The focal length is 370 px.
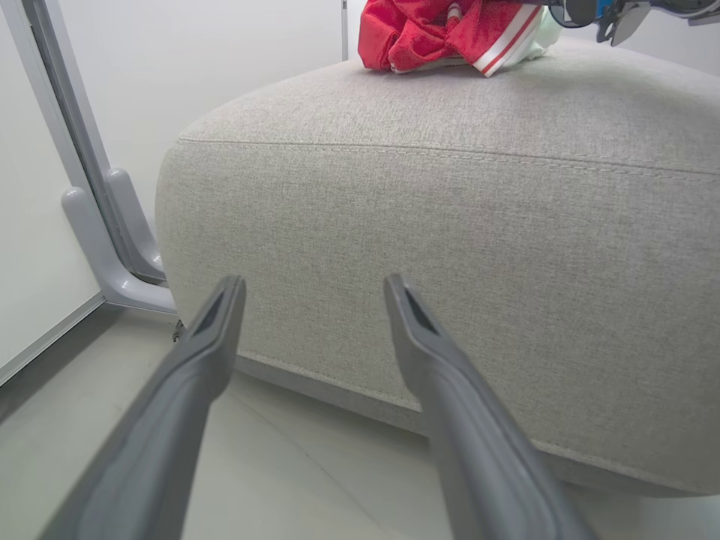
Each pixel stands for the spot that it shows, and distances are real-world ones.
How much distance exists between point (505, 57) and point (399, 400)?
296 millimetres

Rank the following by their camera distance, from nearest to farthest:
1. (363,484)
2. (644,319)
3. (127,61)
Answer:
(644,319) → (363,484) → (127,61)

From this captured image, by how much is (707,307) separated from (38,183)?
64.4 centimetres

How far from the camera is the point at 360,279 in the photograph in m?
0.275

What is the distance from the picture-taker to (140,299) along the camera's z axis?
1.753ft

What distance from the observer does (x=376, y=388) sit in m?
0.336

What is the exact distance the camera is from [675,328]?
21.9 centimetres

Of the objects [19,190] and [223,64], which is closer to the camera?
[19,190]

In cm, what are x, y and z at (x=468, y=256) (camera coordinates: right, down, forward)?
(6.9, -0.9, 24.1)

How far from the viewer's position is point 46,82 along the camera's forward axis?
406 mm

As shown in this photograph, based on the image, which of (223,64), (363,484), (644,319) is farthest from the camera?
(223,64)

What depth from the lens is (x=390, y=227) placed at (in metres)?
0.251

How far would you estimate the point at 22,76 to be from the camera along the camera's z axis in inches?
14.83

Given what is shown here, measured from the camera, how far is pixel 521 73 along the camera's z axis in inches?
11.41

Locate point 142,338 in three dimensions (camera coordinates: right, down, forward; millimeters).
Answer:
(-347, 111, 559)

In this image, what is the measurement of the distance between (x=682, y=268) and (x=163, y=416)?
254 millimetres

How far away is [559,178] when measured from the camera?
0.719ft

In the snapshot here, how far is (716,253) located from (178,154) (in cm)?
37.9

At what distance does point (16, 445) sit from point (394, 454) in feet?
1.518

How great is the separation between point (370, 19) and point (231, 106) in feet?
0.478

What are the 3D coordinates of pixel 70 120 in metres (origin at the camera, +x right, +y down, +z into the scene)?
(-0.390, -0.203, 0.447)

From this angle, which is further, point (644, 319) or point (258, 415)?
point (258, 415)

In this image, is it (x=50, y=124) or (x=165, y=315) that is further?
(x=165, y=315)
